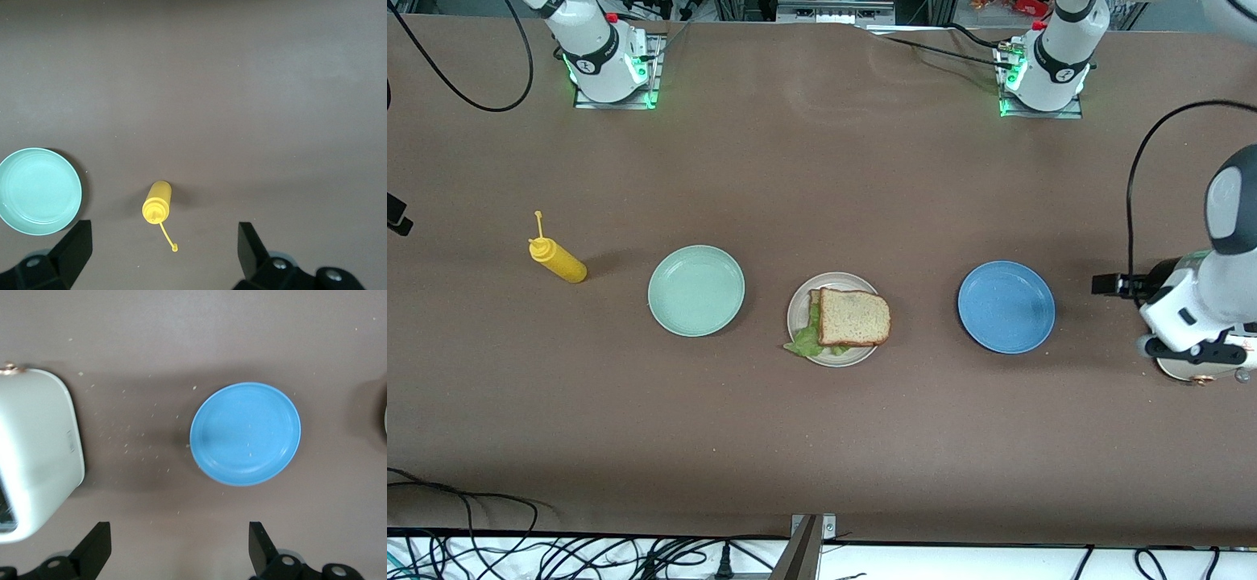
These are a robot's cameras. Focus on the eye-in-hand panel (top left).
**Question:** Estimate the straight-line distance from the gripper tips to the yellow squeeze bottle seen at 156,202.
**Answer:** About 0.281 meters

